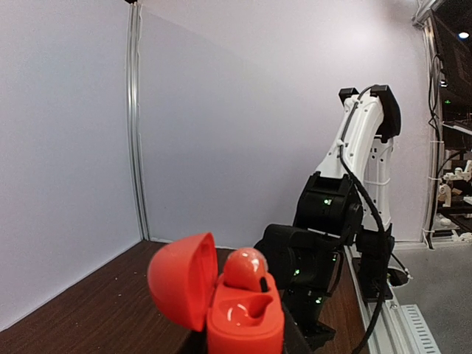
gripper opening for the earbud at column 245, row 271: 1.4 centimetres
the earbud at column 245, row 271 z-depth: 7.4 centimetres
